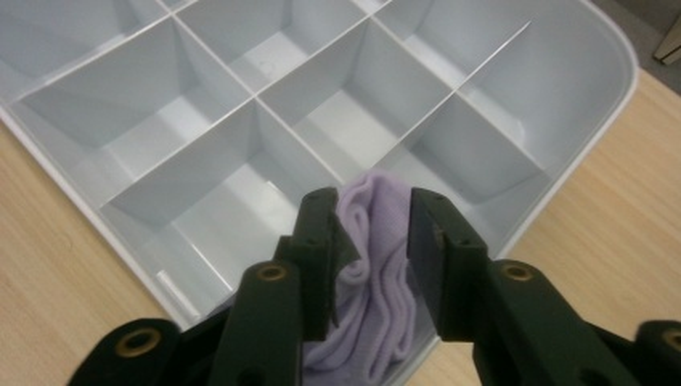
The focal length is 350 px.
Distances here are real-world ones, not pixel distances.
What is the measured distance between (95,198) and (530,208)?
0.559 feet

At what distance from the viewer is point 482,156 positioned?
0.642ft

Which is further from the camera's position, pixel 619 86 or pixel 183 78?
pixel 183 78

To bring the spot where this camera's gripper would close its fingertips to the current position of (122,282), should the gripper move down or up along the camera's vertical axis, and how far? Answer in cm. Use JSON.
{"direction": "down", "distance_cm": 4.1}

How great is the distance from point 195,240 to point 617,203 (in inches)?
10.81

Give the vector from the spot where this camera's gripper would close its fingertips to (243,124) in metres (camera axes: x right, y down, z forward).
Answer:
(-0.056, -0.040, 0.060)

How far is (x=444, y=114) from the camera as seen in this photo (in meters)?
0.197

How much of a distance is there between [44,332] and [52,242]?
0.148ft

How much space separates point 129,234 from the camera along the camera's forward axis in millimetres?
130

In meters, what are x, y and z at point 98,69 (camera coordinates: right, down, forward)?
(-0.113, -0.058, 0.163)

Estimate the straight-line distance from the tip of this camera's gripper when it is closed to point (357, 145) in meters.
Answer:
0.116

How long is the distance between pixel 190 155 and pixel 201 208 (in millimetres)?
47

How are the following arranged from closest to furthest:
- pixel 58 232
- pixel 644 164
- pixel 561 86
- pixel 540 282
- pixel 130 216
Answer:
pixel 540 282 < pixel 130 216 < pixel 58 232 < pixel 561 86 < pixel 644 164

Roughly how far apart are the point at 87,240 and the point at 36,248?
25 mm

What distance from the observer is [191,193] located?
0.608 ft

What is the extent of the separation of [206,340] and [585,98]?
8.89 inches

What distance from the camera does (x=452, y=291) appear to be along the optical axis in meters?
0.073

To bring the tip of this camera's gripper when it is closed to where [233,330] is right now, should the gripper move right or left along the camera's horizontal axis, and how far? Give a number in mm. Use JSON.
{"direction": "left", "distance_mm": 25}

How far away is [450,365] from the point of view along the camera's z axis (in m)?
0.191

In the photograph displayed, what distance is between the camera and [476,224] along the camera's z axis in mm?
209

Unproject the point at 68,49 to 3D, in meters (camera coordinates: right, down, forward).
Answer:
(-0.162, -0.086, 0.206)

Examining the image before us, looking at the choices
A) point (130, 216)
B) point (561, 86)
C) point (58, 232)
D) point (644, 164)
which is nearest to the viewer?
point (130, 216)

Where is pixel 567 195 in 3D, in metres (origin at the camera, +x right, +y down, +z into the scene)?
(0.154, 0.002, 0.234)

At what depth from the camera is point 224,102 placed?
0.203 m

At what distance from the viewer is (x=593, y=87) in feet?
0.626

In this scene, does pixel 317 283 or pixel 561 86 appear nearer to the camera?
pixel 317 283

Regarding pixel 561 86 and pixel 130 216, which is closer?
pixel 130 216
